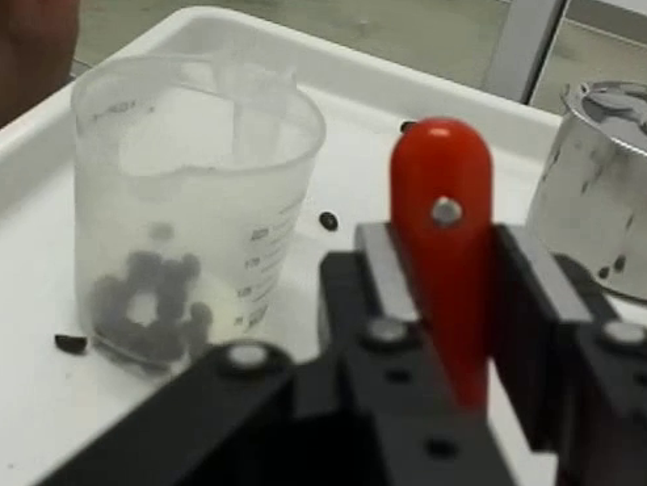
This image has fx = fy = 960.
Input: Estimate the distance that separates the surface at (604, 74) and the red-handled spoon at (442, 175). (Unit: metres)
Output: About 2.594m
Input: Estimate the distance that separates the surface at (438, 268) and the surface at (236, 273). (Unit: metres)
Output: About 0.144m
Input: Estimate the distance that separates the surface at (463, 154) and the surface at (415, 54). (Unit: metres)
Output: About 2.308m
